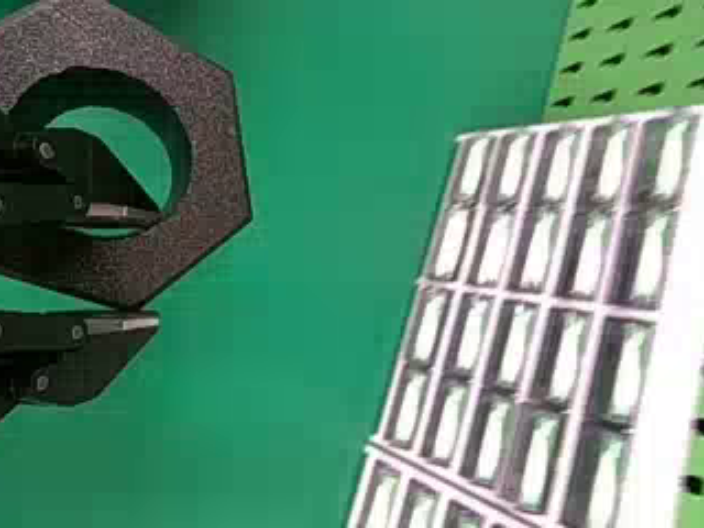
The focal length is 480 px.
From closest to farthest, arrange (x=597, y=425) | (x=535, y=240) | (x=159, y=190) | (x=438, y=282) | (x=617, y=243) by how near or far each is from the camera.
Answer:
(x=159, y=190)
(x=597, y=425)
(x=617, y=243)
(x=535, y=240)
(x=438, y=282)

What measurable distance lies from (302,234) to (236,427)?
0.16 m

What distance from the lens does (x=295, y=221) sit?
382mm

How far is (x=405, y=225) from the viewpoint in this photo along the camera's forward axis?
0.47 meters

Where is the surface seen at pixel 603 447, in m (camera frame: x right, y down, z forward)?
(0.173, 0.127, 0.325)

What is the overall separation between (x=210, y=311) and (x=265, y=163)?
116mm

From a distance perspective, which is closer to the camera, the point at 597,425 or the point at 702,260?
the point at 597,425

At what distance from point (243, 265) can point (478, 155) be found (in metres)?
0.26

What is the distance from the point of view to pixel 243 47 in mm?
337

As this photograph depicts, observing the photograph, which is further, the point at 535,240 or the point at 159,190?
the point at 535,240

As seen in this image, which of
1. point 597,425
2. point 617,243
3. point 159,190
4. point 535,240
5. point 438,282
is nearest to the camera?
point 159,190

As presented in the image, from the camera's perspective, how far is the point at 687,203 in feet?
1.13

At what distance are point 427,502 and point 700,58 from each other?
0.54 metres

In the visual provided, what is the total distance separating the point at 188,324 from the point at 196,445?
9.0cm

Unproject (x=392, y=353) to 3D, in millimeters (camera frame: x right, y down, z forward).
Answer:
(40, 89, 475)

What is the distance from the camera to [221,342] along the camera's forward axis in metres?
0.35

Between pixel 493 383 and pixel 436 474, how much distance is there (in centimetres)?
9.2

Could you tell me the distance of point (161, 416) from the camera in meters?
0.32

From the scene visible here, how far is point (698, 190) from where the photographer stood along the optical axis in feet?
1.17

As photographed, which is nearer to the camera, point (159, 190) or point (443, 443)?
point (159, 190)

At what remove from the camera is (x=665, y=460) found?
36.8cm

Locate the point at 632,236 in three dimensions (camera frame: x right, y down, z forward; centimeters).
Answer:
(21.2, -2.1, 35.8)

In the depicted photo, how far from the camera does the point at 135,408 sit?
30.7cm
